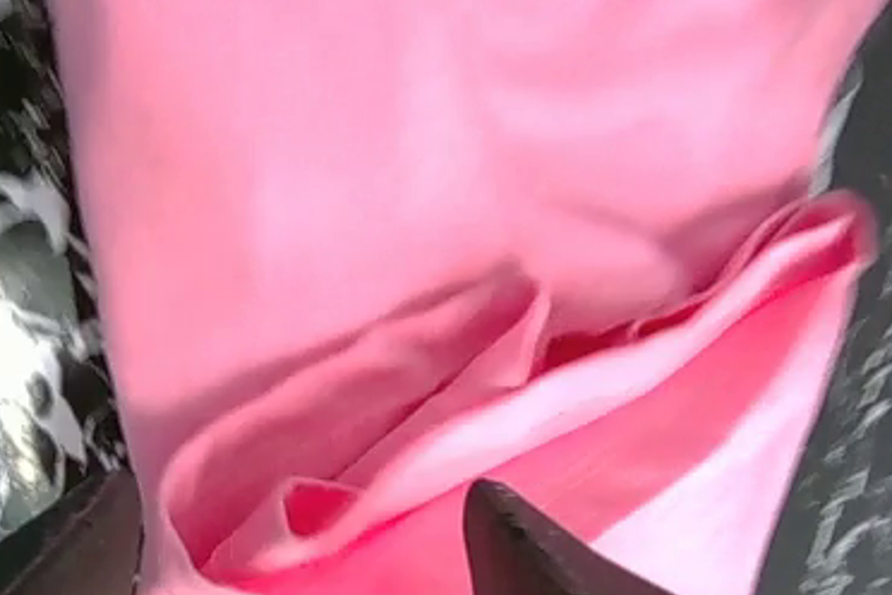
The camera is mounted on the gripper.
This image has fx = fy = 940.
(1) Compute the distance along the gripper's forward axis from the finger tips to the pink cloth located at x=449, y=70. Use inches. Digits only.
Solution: 3.4
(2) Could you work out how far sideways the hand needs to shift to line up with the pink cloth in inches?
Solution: 1.1 to the right
